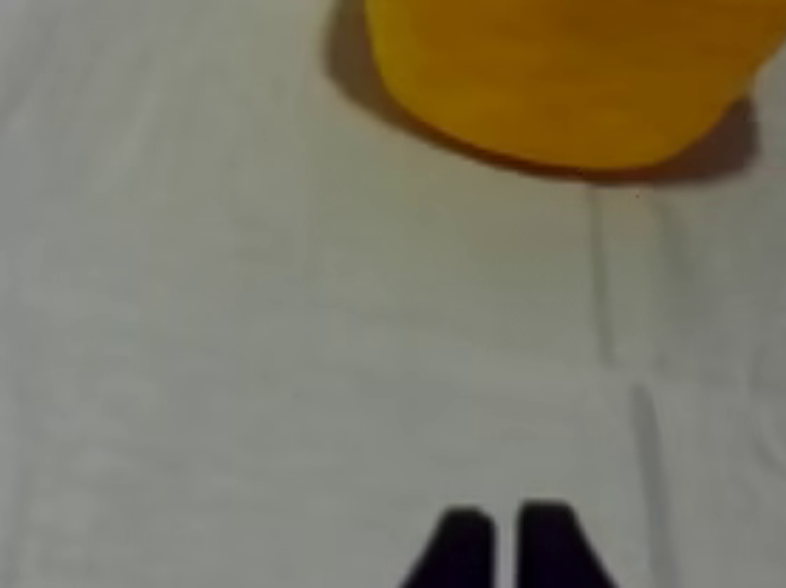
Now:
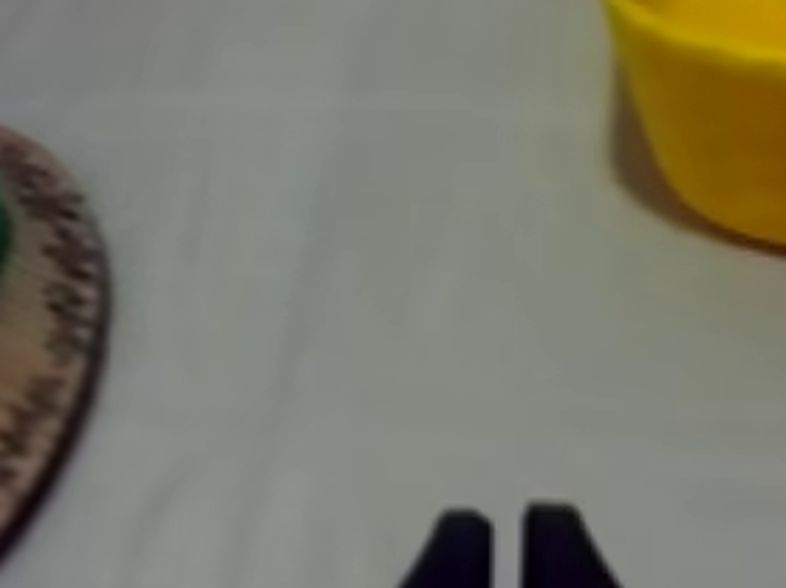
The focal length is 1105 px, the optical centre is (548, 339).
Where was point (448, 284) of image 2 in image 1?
[134, 147]
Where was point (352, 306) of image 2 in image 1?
[29, 158]
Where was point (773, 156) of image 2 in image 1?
[499, 44]
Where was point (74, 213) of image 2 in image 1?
out of view
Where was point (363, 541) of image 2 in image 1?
[5, 397]
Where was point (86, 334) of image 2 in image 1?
out of view
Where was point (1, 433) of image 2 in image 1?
out of view
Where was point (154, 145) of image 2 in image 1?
out of view
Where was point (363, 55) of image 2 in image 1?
out of view
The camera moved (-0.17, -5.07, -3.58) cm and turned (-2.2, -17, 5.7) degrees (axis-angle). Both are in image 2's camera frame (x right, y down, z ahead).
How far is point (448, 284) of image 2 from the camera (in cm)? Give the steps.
Match in image 1: (134, 147)
Lens distortion: too large to triangulate
Depth by eye ≈ 42.0 cm
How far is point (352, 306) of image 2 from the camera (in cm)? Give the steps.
Match in image 1: (29, 158)
Lens distortion: too large to triangulate
Depth by eye ≈ 41.6 cm
